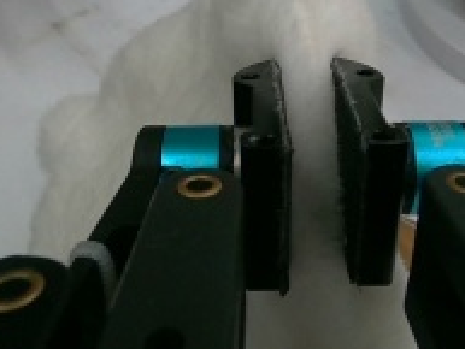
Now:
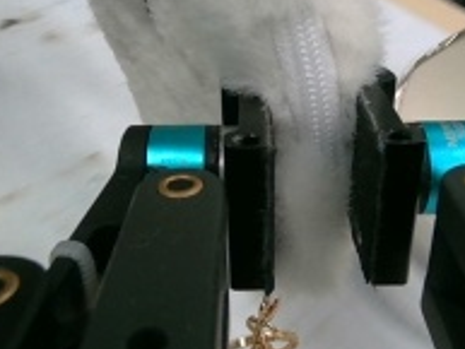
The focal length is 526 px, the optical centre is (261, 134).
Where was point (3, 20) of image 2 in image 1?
out of view
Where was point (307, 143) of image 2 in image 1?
moved
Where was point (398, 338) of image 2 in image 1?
out of view
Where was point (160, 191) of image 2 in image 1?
on the gripper
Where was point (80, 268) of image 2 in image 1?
on the gripper
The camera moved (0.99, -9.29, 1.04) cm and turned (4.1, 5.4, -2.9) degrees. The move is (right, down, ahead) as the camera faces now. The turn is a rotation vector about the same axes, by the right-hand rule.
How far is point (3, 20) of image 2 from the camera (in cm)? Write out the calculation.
In image 1: out of view, so can't triangulate
Depth by eye: about 42.9 cm
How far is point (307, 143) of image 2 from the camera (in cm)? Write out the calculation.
In image 1: it moved, so can't triangulate
Depth by eye: about 10.6 cm
